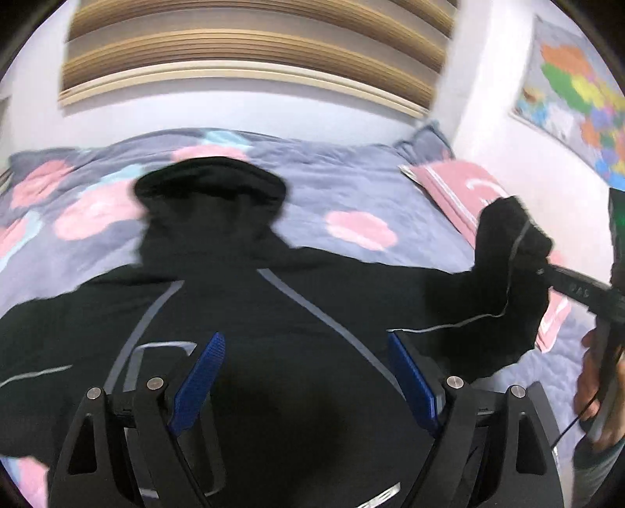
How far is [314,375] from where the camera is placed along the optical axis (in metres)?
0.238

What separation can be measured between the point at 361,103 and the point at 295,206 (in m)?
0.567

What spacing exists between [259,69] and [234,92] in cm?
11.1

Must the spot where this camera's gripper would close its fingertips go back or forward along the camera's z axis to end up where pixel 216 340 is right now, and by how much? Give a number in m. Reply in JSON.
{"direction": "back", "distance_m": 0.030}

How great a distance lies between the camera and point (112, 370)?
0.571ft

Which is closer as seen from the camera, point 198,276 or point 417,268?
point 198,276

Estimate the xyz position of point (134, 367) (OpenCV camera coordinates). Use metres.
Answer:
(-0.179, 0.105, 0.188)

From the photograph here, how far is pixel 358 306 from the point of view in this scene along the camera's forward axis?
1.033 ft

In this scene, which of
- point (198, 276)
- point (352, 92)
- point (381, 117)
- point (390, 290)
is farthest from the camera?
point (381, 117)

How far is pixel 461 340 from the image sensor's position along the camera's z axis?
0.283 meters

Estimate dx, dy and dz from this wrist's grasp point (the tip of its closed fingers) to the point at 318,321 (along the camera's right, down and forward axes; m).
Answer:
(0.014, 0.030, 0.157)

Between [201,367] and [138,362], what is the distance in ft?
0.608

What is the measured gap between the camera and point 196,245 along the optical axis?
12.05 inches

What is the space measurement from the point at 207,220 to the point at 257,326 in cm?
19.0

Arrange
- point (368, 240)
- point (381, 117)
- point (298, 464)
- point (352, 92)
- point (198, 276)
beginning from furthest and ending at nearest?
point (381, 117) → point (352, 92) → point (368, 240) → point (198, 276) → point (298, 464)

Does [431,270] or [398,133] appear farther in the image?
[398,133]

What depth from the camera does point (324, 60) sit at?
54.1 centimetres

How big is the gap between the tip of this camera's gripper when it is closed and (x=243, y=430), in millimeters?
138

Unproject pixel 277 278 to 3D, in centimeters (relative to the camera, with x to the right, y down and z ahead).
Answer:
(-4.0, 1.5, 31.8)

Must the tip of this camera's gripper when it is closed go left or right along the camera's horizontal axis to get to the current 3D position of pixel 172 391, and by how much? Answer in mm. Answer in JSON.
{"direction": "left", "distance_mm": 44}

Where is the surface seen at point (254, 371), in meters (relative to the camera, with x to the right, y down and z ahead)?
(-0.054, 0.106, 0.228)

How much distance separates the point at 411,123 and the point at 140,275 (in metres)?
1.056

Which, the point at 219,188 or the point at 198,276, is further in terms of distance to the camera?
the point at 219,188

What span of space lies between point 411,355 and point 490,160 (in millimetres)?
1063

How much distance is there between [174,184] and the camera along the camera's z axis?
1.159 feet

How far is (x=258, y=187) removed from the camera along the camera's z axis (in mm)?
399

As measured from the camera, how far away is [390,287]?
0.354 meters
